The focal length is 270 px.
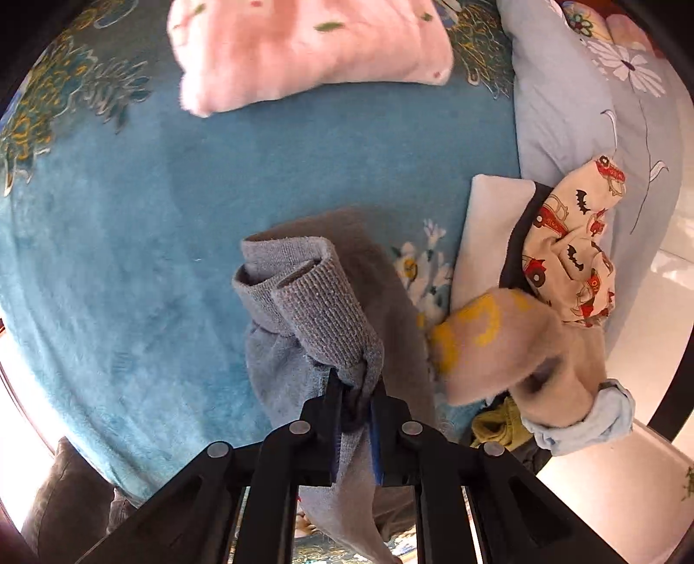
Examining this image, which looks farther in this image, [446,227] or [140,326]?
[446,227]

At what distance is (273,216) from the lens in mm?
217

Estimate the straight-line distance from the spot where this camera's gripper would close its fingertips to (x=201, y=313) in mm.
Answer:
152

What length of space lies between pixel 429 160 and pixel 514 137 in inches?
7.64

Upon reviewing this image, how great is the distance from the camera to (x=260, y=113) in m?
0.181

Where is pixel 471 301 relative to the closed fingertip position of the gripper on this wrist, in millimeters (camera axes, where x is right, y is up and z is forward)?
(144, 30, 162)

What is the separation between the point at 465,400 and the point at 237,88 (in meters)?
0.368

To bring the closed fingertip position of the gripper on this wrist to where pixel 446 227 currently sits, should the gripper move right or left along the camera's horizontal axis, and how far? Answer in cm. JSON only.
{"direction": "right", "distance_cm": 11.6}

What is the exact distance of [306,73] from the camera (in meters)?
0.149

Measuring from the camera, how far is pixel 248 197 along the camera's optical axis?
0.663 ft

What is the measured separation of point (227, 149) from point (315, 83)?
0.300ft

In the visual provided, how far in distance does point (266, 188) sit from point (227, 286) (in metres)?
0.091

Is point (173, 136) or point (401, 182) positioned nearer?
point (173, 136)

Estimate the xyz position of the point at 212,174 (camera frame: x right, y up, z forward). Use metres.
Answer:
(-0.113, 0.102, 0.182)

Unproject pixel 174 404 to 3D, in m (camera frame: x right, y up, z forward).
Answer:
(-0.178, -0.109, 0.212)

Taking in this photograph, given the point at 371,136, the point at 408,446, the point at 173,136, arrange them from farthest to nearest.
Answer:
the point at 371,136 → the point at 173,136 → the point at 408,446

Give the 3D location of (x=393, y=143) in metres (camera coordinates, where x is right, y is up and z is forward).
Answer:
(0.045, 0.158, 0.238)

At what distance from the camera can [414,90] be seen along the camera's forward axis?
0.223m

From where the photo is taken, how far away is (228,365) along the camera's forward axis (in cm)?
22.8

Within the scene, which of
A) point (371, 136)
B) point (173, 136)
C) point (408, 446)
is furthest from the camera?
point (371, 136)

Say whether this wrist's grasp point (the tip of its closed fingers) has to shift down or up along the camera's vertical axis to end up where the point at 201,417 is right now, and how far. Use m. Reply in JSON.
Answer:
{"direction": "down", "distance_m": 0.088}

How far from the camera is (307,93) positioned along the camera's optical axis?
0.189 metres

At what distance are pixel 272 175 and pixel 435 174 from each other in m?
0.179

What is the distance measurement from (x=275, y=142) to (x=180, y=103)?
0.099m

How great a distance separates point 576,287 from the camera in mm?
269

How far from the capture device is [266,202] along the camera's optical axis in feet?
0.691
